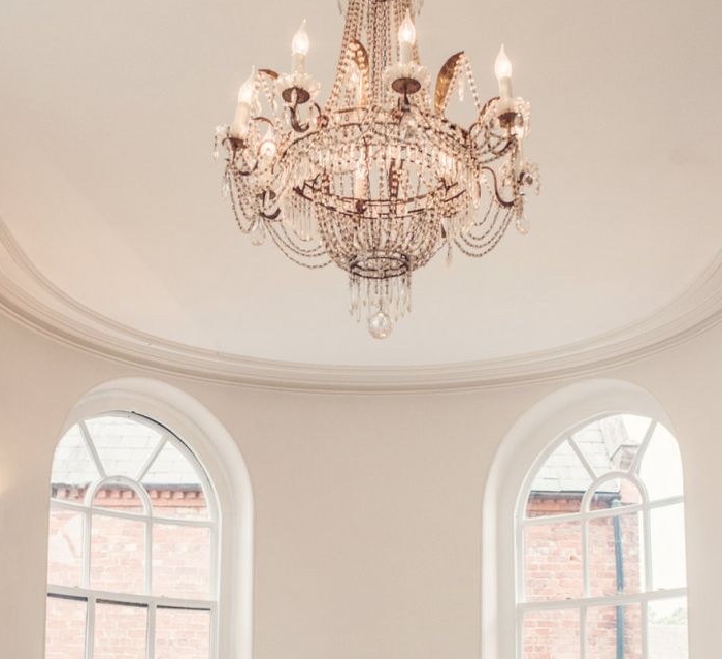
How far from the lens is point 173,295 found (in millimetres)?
5316

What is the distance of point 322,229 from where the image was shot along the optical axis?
294cm

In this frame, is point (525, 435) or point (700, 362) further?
point (525, 435)

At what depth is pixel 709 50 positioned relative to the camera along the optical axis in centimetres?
318

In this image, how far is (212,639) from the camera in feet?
21.2

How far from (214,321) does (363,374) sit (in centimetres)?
123

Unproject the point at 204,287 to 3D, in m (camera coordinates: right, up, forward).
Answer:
(-0.72, 0.19, 5.22)

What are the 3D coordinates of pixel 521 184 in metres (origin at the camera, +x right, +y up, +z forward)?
(0.39, 0.35, 2.76)

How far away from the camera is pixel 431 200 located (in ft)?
9.47

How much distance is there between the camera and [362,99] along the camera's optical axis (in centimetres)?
273

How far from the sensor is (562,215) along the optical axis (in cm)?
441

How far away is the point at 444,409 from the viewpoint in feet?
21.9

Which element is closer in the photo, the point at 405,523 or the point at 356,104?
the point at 356,104

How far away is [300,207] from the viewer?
297cm

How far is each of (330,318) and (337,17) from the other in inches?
107

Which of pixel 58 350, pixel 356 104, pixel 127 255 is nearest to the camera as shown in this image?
pixel 356 104

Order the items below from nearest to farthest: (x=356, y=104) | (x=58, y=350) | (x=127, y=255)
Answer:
(x=356, y=104)
(x=127, y=255)
(x=58, y=350)

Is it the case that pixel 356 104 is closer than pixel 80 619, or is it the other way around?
pixel 356 104

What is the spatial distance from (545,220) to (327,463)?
2.62 metres

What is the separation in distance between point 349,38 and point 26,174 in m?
1.68

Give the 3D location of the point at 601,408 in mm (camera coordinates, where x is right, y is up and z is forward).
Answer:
(1365, -447, 6394)

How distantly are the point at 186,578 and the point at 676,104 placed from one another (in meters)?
4.18

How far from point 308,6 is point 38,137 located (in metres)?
1.17
